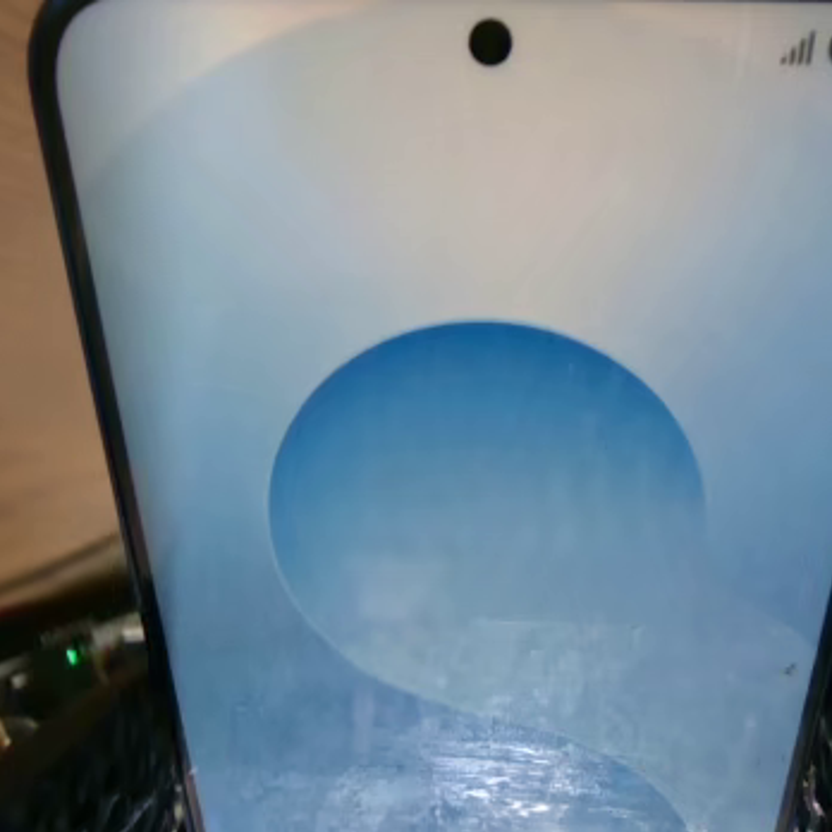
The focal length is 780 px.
Q1. Required end-effector translation to the phone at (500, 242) (mm)? Format: JSON Count left and down and forward as positive.
A1. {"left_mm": -1, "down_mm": -57, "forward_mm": -4}

